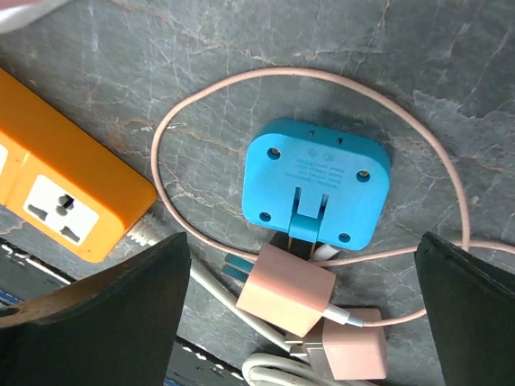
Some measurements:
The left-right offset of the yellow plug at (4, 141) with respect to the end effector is 13.7 centimetres to the left.
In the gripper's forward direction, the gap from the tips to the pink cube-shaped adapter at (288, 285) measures 0.7 centimetres.
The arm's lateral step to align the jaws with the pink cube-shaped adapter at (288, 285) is 0.8 centimetres to the left.
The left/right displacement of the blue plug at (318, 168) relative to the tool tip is 0.6 centimetres to the right.
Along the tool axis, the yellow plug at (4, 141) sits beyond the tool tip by 4.9 centimetres.
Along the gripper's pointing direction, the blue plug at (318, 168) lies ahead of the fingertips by 3.5 centimetres.
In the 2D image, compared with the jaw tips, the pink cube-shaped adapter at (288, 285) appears lower.
